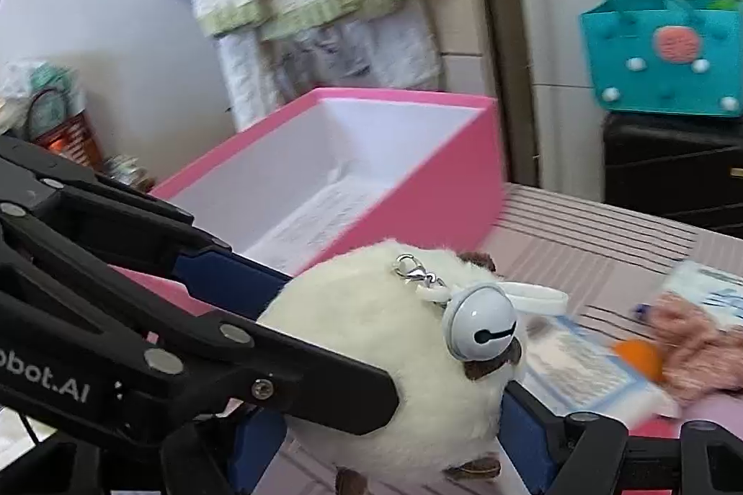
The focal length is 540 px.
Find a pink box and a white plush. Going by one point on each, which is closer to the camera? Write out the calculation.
Pink box: pixel (341, 171), depth ~ 58.0 cm
White plush: pixel (349, 305), depth ~ 14.6 cm
Comparison: 14.6 < 58.0
Answer: white plush
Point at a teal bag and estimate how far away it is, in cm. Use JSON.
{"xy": [661, 50], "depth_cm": 78.0}
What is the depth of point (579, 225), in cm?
45.1
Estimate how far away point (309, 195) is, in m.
0.562
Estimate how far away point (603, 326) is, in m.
0.352
